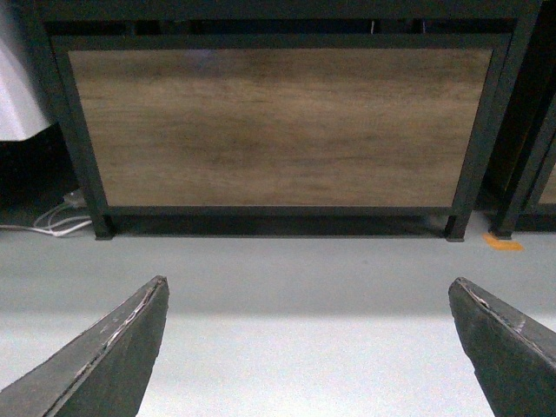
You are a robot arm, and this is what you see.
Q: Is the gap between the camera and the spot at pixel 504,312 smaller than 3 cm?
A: No.
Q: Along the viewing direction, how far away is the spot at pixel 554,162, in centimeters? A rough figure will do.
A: About 87 cm from the camera.
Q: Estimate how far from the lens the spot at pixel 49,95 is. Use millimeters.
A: Around 785 mm.
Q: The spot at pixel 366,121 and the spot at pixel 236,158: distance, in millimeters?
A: roughly 318 mm
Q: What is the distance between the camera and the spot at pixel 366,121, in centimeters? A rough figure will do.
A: About 79 cm from the camera.
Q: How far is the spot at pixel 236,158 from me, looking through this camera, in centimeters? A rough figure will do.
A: I'd estimate 85 cm.
